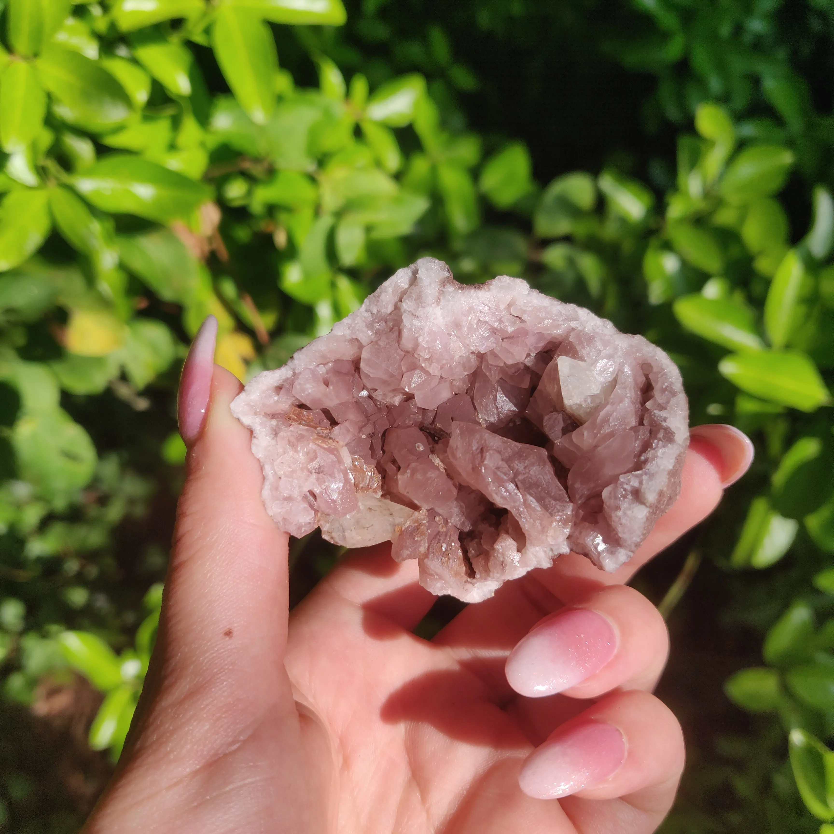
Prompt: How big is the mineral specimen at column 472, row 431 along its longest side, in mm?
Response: About 75 millimetres.

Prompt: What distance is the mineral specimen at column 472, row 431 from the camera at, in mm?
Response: The mineral specimen at column 472, row 431 sits about 148 millimetres away.

